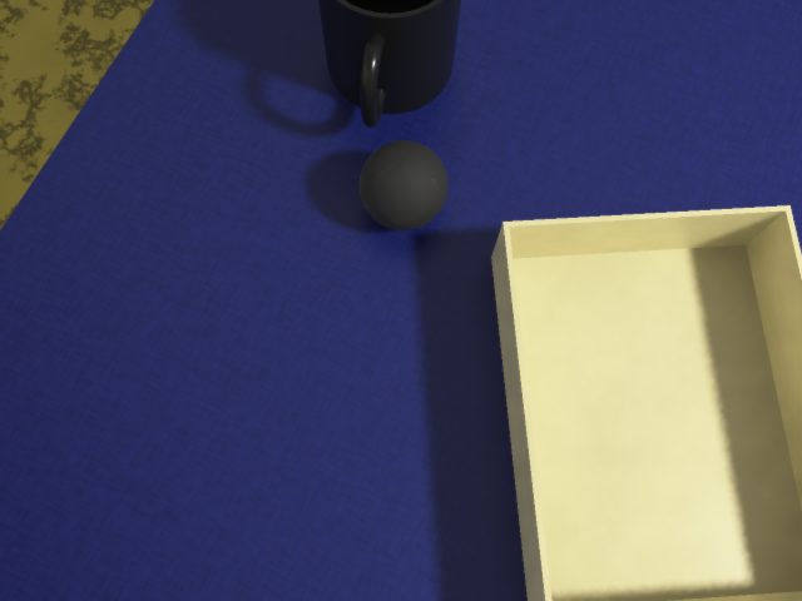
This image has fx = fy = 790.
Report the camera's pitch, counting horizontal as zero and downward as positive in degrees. 73°.
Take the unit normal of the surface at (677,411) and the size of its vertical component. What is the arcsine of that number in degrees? 90°.
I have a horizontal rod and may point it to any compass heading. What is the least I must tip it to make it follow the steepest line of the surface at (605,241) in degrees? 90°.
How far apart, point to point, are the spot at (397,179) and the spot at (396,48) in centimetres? 8.0cm.
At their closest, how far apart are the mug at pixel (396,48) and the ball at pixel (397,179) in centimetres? 1.4cm.
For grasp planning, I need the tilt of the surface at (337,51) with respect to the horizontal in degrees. 90°.
